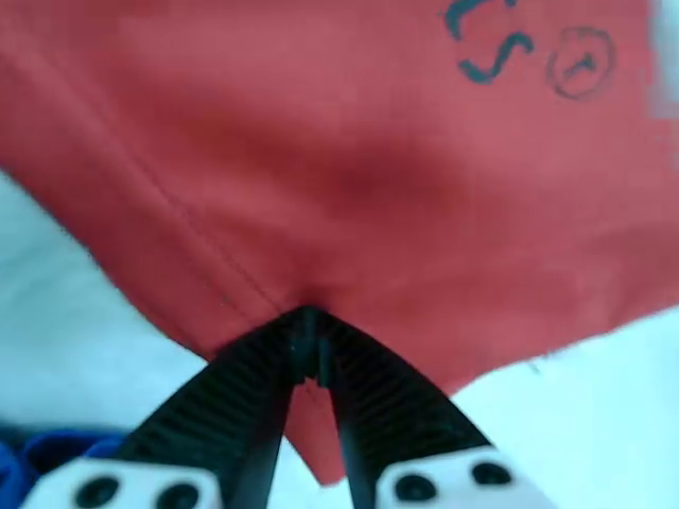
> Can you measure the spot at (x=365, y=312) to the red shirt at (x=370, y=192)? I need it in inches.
roughly 1.4in
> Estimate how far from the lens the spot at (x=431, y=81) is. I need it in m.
roughly 0.114m
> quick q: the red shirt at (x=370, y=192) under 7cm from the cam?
no
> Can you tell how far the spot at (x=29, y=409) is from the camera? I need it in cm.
roughly 12.4cm
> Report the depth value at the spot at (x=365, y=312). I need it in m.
roughly 0.138m
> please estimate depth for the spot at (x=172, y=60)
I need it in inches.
roughly 3.9in
